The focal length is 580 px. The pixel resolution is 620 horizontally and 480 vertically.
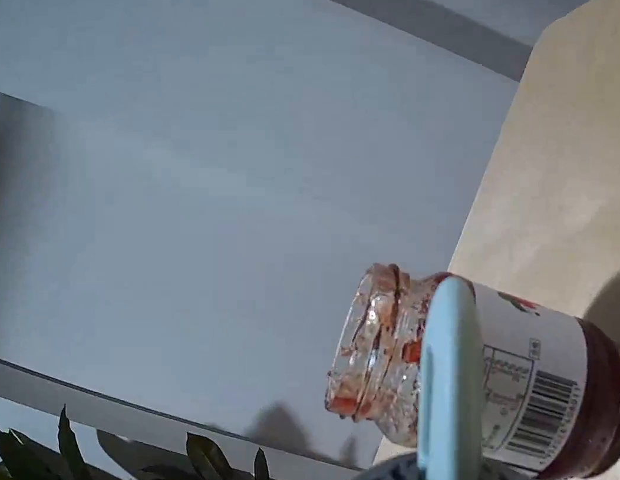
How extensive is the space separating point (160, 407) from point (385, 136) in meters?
1.086

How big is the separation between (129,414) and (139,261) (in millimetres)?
463

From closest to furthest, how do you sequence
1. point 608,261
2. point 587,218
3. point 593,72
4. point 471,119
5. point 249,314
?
point 608,261 → point 587,218 → point 593,72 → point 471,119 → point 249,314

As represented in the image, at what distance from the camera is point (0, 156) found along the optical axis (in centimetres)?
178.0

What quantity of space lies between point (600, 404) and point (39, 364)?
1963mm

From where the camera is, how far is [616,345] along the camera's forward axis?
0.179m

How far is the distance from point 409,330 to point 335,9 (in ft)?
4.827

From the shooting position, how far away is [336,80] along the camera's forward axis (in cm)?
151.8

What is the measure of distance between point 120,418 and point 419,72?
1.299m

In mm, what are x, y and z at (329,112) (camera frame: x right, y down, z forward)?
(42, -333, 1528)

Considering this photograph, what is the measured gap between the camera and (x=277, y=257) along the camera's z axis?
5.803 feet

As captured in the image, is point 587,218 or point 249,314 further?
point 249,314

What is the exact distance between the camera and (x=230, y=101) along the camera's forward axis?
5.049 ft

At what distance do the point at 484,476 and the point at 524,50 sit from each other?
5.853 feet

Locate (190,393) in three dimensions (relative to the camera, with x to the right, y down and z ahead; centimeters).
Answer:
(-38.3, 47.1, 184.0)

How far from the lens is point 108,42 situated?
1537 millimetres

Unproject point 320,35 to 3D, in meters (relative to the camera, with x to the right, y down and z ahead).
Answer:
(0.017, -0.524, 1.507)

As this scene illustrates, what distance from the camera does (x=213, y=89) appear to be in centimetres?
153.8

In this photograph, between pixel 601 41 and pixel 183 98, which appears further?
pixel 183 98

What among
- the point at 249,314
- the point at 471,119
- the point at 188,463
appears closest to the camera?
the point at 471,119

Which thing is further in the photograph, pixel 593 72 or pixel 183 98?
pixel 183 98

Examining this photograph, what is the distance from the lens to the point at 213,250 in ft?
5.832

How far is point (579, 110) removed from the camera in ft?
0.940
